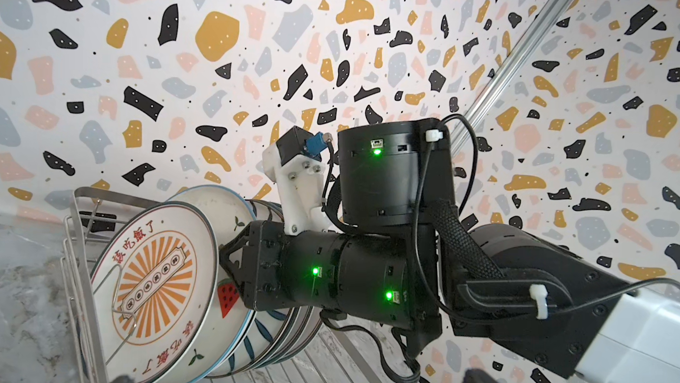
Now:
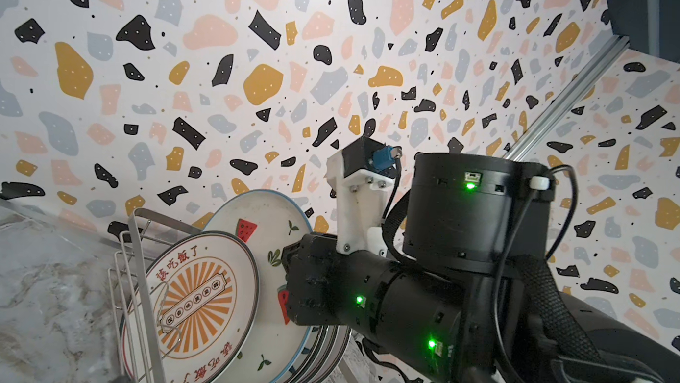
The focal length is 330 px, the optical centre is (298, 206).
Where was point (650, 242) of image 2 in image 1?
[642, 154]
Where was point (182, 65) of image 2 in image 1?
[119, 24]
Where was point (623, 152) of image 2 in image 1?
[612, 62]
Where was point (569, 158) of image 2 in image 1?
[556, 77]
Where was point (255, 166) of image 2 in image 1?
[225, 130]
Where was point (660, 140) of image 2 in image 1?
[650, 43]
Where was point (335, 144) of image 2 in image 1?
[308, 94]
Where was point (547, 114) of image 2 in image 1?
[531, 32]
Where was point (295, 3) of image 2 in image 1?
out of view
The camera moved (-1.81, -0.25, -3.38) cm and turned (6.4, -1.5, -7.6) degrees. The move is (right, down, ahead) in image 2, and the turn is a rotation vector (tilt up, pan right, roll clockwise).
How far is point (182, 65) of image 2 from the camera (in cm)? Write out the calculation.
Match in image 1: (119, 24)
Lens distortion: small, but non-square pixels can throw off triangulation
Depth ≈ 46.9 cm
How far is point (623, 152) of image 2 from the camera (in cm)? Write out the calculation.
Match in image 1: (612, 62)
Lens distortion: small, but non-square pixels can throw off triangulation
Depth ≈ 73.0 cm
